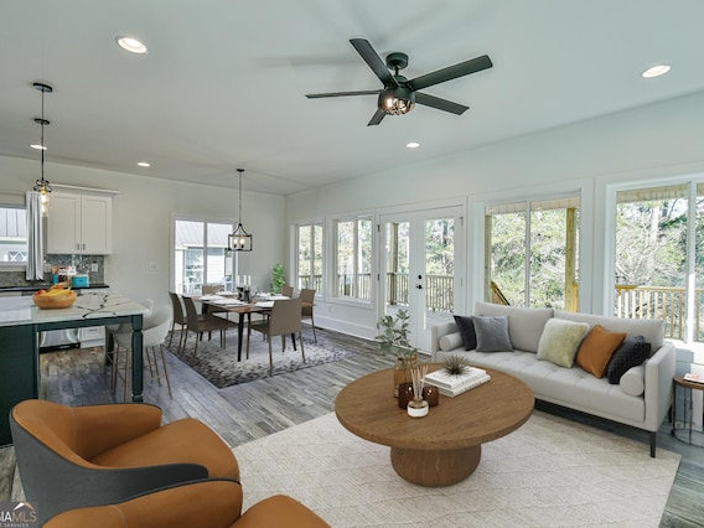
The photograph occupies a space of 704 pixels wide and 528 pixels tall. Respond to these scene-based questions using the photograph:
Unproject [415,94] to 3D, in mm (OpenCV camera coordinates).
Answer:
(433, -1148, 2456)

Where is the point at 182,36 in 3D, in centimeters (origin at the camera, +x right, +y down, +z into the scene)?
(-109, -146, 234)

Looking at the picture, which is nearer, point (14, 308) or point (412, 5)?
point (412, 5)

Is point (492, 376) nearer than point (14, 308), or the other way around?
point (492, 376)

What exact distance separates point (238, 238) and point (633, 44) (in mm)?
5199

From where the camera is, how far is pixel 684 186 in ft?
11.0

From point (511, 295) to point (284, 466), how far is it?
135 inches

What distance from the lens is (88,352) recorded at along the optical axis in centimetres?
523

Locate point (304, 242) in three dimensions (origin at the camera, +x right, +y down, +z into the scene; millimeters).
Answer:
(-1031, -470, 7847)

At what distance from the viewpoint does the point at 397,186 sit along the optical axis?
5731 millimetres

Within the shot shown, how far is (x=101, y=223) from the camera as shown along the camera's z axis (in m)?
5.75

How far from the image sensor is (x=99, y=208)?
574cm

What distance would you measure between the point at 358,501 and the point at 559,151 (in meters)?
3.90

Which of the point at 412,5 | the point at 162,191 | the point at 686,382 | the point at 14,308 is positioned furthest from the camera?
the point at 162,191

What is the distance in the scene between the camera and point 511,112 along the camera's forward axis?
3.52 metres

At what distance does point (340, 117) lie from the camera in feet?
12.1

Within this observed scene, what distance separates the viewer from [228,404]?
11.1 feet

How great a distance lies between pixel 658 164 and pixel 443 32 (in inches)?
100

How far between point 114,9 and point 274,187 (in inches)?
205

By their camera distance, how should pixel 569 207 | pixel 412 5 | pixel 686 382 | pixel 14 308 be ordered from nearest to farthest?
pixel 412 5 < pixel 686 382 < pixel 14 308 < pixel 569 207

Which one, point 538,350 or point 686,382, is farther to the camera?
point 538,350

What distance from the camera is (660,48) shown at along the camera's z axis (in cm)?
242

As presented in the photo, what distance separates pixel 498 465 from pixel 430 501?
24.8 inches
